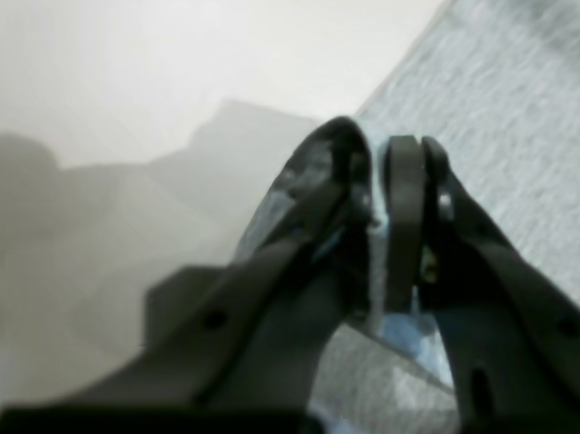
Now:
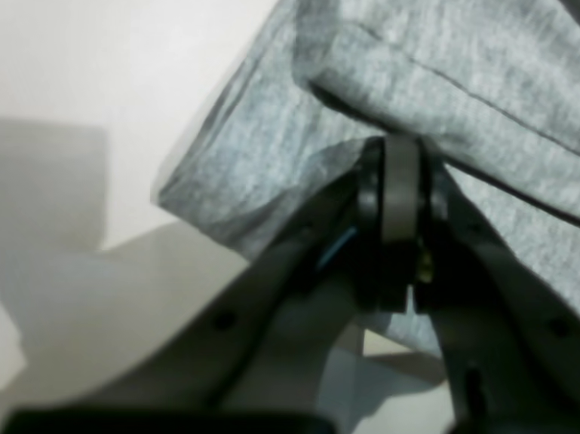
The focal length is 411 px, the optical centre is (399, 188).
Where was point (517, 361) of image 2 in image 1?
on the gripper
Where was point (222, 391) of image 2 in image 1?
on the gripper
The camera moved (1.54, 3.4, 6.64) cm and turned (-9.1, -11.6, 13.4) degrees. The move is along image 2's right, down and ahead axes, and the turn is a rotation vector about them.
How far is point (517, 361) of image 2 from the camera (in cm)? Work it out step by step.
In image 1: it moves with the camera, so can't triangulate
Depth: about 6.2 cm
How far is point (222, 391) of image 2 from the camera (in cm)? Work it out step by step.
In image 1: it moves with the camera, so can't triangulate
Depth: about 5.2 cm
